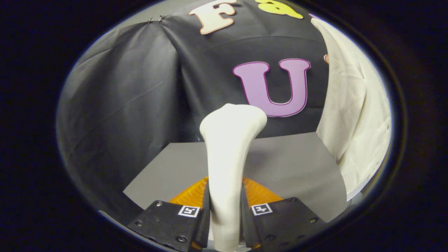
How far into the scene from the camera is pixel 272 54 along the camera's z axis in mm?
319

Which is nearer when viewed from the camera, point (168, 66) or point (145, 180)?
point (145, 180)

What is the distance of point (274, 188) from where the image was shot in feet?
0.554

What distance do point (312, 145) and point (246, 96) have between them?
0.355m

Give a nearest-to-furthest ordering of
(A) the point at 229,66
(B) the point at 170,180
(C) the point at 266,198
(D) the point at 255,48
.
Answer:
(C) the point at 266,198, (B) the point at 170,180, (D) the point at 255,48, (A) the point at 229,66

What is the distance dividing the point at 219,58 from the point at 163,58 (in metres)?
0.263

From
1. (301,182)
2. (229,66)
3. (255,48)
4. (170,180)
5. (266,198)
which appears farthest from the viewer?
(229,66)

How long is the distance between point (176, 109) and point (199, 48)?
1.097 ft

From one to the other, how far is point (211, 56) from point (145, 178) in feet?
1.852

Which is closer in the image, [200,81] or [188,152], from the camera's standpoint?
[188,152]

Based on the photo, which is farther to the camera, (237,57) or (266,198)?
(237,57)

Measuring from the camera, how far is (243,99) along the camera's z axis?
0.497 metres

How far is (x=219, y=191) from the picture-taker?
0.099 metres

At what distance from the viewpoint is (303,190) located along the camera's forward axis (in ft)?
0.460

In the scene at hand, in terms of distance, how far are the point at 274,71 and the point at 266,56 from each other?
7.6 centimetres

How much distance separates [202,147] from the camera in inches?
14.69

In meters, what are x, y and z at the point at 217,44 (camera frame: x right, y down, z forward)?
(-0.039, -0.406, 0.340)

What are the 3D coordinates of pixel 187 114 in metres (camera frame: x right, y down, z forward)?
(-0.190, -0.087, 0.530)

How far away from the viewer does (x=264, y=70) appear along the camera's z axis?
1.232 feet

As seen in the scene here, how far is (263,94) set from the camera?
45.4 cm

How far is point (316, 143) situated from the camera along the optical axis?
24.3 cm

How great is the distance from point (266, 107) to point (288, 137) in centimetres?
23.4

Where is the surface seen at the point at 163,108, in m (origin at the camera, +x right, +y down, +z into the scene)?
(-0.275, -0.109, 0.436)
